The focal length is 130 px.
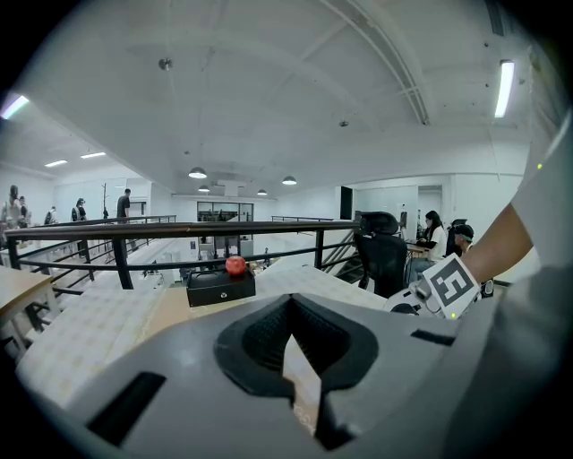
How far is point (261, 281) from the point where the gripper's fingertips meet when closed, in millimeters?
552

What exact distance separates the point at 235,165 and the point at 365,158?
4.696 metres

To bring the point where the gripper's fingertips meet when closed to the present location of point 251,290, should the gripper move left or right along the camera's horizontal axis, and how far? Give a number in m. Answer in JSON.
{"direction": "left", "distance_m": 0.149}

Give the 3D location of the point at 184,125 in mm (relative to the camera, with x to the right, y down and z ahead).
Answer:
(-2563, -2555, 2380)

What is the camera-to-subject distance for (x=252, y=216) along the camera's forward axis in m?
6.842

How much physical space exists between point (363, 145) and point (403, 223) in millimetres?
2508

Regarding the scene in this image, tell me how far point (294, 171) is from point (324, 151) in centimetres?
169.9

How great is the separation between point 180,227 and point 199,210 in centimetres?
629.8

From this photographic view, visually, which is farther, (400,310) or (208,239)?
(208,239)

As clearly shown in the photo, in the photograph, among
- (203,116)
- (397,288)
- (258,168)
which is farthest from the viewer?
(258,168)

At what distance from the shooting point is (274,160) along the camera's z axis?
4.971 m

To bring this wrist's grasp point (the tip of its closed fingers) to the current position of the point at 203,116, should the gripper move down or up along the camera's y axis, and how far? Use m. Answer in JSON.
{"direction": "up", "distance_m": 2.681}

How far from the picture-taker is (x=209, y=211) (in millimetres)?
5921

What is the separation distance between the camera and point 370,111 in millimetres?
2361

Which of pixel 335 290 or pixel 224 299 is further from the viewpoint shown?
pixel 335 290

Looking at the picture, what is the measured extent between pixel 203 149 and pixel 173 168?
5.794ft

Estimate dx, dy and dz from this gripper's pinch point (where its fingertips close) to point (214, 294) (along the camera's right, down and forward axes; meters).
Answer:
(-0.261, 0.175, 0.294)

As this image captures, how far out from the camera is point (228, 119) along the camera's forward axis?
266.9 centimetres

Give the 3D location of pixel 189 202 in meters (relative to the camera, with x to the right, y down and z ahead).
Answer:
(-4.685, -1.220, 5.539)

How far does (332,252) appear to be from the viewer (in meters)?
3.374

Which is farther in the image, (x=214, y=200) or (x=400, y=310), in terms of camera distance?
(x=214, y=200)

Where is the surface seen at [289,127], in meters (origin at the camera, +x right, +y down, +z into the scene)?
(0.040, -2.772, 3.249)

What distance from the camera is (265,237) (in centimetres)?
706.8

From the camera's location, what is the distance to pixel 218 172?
5.248 meters

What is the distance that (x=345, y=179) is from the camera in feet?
13.591

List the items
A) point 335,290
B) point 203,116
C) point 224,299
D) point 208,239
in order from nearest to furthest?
point 224,299 < point 335,290 < point 203,116 < point 208,239

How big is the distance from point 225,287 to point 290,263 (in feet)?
7.382
